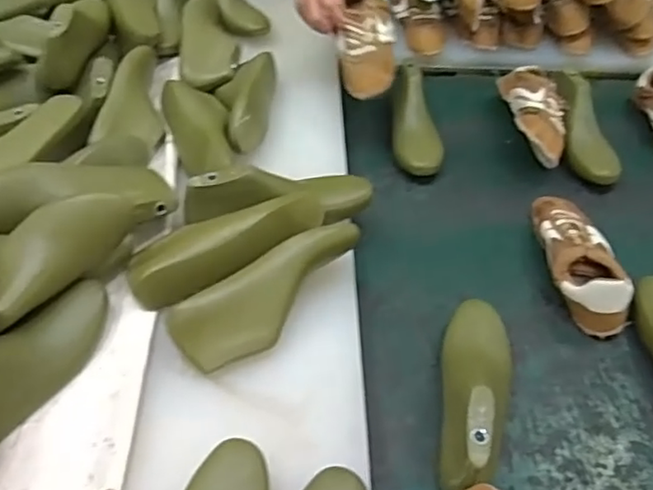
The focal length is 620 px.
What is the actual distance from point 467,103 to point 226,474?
0.812 metres

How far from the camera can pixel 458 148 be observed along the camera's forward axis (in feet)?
3.288

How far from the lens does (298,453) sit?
590mm

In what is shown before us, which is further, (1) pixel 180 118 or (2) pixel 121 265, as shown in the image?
(1) pixel 180 118

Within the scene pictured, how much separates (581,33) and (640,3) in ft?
0.340

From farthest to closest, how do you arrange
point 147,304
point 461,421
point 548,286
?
1. point 548,286
2. point 147,304
3. point 461,421

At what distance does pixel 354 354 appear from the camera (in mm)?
682

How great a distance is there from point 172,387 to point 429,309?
334mm

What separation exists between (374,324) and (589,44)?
0.750m

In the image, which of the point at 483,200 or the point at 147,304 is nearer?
the point at 147,304

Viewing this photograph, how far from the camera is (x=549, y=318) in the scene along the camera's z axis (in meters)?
0.791

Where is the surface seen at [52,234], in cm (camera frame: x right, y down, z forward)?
(-28.7, -1.1, 64.7)

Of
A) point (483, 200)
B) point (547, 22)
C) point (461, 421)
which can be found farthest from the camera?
point (547, 22)

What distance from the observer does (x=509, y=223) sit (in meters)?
0.890

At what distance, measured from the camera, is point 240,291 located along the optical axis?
25.66 inches

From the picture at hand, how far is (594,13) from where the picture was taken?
3.751 feet

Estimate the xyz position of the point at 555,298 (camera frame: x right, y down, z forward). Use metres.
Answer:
(0.297, 0.069, 0.804)

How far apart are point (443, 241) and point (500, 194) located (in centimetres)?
13.8

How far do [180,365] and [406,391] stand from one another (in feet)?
0.830

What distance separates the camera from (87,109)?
0.834 m

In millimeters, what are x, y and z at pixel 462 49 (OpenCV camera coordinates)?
(247, -355, 1126)

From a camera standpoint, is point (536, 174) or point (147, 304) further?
point (536, 174)

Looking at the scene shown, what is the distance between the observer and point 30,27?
1.121 metres
